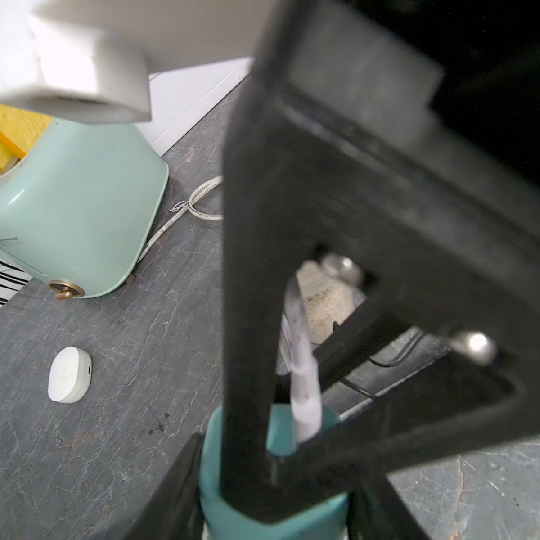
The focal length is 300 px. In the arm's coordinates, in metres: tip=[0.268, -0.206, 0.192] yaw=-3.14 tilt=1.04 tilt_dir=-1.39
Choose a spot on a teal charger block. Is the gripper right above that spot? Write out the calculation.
Teal charger block: pixel (325, 522)
Going straight down, the gripper lands at: (274, 443)
Gap right in the picture ~ 0.016 m
Gap up in the picture ~ -0.016 m
Picture right, in the arm's axes = (cos(yaw), sin(yaw)) = (cos(-3.14), sin(-3.14)) = (-1.000, -0.002)
Picture up, in the arm's axes = (-sin(yaw), cos(yaw)) = (0.002, -1.000)
Move = gap right * picture right + gap up * picture up = 0.016 * (-1.000, -0.002) + (-0.016) * (0.002, -1.000) = (-0.016, 0.016) m
Goal = tip + move = (0.268, -0.206) + (-0.016, 0.016) = (0.252, -0.190) m
Distance to move = sqrt((-0.016)**2 + 0.016**2) = 0.023 m
Lined up (within 0.02 m)? 0.023 >= 0.02, so no
